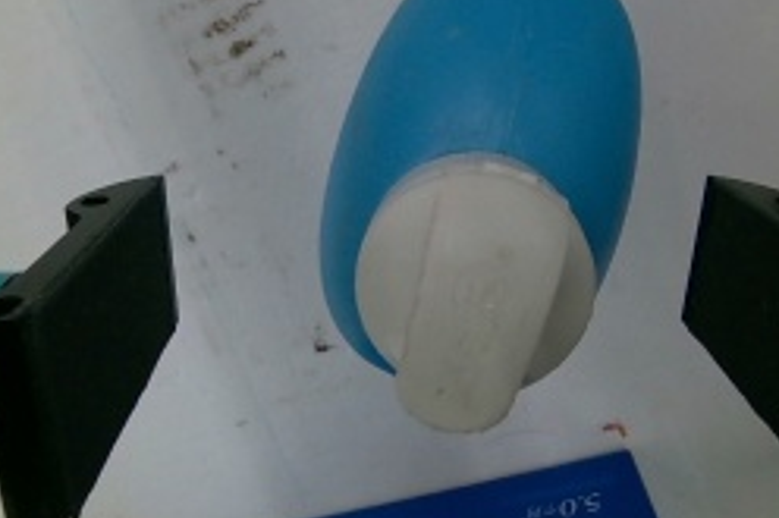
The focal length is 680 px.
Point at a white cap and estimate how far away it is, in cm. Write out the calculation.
Position in the image: (475, 259)
Opposite edges: (388, 360), (561, 196)
Span in pixels = √((561 - 388)² + (360 - 196)²) = 238 px
True span ≈ 3.2 cm
Distance from the camera = focal length · true span / span in pixels = 680 · 3.2 / 238 = 9.1 cm
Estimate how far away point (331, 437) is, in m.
0.323
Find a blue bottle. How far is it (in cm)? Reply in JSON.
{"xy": [488, 142], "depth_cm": 10.3}
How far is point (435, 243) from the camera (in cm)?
8.8
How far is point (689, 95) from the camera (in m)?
0.268
